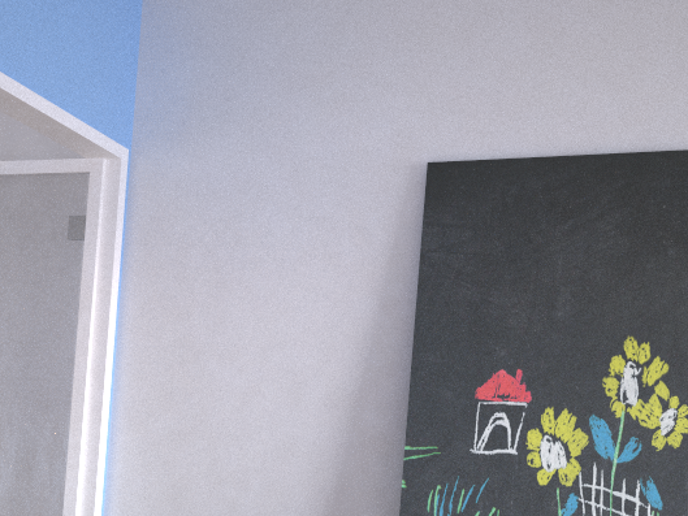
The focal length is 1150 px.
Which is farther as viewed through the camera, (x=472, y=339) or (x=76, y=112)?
(x=76, y=112)

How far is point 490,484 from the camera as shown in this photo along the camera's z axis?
13.1ft

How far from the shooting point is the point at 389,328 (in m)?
4.37

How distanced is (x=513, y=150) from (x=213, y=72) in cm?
130

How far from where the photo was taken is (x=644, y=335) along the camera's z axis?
399 cm

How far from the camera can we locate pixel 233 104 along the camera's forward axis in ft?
15.7

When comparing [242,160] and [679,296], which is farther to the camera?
[242,160]

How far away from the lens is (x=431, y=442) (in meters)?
4.09

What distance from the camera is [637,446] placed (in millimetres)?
3877

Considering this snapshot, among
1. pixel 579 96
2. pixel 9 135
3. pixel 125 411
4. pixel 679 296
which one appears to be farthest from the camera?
pixel 9 135

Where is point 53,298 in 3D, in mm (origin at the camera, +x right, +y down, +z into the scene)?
(-1203, 163, 4713)

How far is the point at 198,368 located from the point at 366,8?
1562 mm

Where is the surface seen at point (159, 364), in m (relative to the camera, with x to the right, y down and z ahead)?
(-0.75, 0.43, 4.63)

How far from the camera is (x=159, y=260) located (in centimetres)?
473

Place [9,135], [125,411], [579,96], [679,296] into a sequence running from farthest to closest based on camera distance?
[9,135] → [125,411] → [579,96] → [679,296]

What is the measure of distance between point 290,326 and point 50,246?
1.10 m

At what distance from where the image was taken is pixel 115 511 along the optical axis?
4.56 meters

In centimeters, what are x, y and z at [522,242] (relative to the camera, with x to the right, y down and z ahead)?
(63, -5, 421)

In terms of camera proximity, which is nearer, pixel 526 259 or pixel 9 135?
pixel 526 259

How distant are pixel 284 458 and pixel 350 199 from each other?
3.39 ft

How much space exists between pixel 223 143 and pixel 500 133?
3.69 feet

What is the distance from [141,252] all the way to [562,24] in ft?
6.11

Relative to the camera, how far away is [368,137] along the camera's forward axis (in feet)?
14.9
